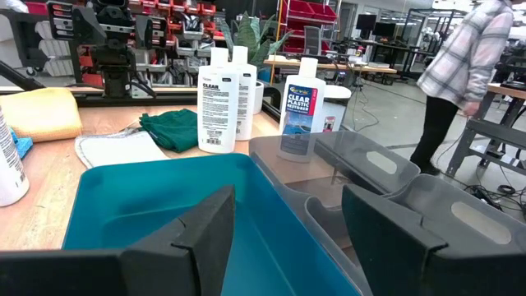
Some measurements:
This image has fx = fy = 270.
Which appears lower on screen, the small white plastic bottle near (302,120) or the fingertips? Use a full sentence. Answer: In the picture, the fingertips appear lower than the small white plastic bottle near (302,120).
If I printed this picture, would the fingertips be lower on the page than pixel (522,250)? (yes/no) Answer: No.
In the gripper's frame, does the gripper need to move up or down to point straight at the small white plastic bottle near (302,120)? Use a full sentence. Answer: To aim directly at the small white plastic bottle near (302,120), the end effector must shift, in its own frame, down.
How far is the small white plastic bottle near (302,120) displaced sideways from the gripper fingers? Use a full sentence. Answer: I need to move sideways to line up with the small white plastic bottle near (302,120), and the move is 53 millimeters to the right.
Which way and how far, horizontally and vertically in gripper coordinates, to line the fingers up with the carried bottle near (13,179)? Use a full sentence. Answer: The sideways and vertical offset from the gripper's axis to the carried bottle near (13,179) is 304 millimeters to the left and 86 millimeters down.
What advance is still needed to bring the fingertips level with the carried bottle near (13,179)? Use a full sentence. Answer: The remaining forward travel before the fingers are even with the carried bottle near (13,179) is 179 millimeters.
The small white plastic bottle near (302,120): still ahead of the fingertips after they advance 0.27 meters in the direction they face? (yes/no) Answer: Yes
